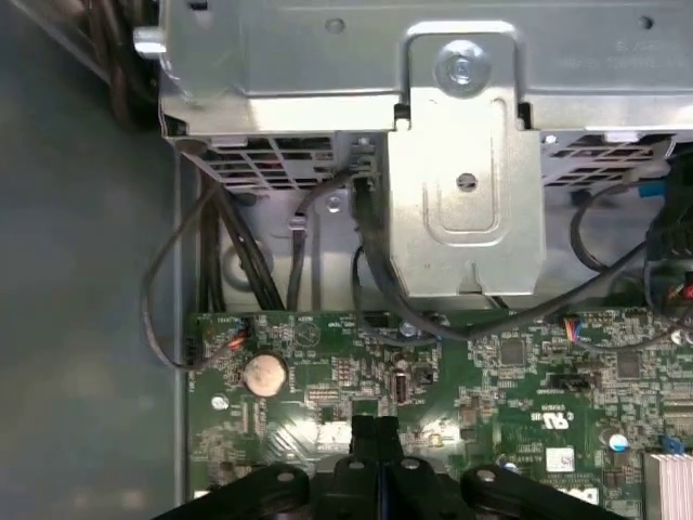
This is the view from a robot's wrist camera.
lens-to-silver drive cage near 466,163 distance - 0.13 m.
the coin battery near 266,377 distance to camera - 0.21 m.
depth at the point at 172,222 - 0.20 m.
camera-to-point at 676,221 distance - 0.16 m.
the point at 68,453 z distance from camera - 0.12 m.
